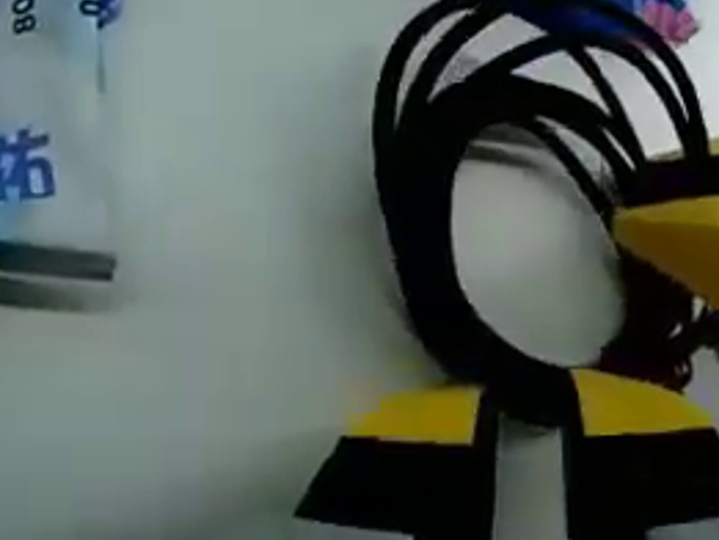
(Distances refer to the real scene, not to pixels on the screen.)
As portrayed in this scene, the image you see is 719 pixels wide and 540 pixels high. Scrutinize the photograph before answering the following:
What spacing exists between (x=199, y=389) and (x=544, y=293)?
9.2cm

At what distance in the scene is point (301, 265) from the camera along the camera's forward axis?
12.7 centimetres

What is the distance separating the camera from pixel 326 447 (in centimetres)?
12.2

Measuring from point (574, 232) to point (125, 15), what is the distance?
13.3 centimetres

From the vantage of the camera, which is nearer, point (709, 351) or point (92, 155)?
point (92, 155)

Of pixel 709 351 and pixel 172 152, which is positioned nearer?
pixel 172 152

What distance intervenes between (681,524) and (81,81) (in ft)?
0.40

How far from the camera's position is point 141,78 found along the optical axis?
4.61 inches

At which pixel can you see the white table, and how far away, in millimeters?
[183,376], 113 millimeters

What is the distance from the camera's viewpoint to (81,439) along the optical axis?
10.2cm

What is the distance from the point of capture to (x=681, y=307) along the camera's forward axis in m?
0.16

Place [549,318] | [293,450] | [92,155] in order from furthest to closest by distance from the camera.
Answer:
1. [549,318]
2. [293,450]
3. [92,155]

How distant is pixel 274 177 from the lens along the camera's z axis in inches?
5.00

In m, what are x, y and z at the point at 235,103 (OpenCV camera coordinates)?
(-0.029, -0.035, 0.125)

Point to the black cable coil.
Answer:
(499, 196)

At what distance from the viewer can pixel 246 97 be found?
0.416 ft

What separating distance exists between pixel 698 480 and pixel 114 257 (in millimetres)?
97

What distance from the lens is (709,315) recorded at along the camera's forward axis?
15.9 cm

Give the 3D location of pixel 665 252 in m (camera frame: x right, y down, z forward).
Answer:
(0.079, -0.002, 0.138)
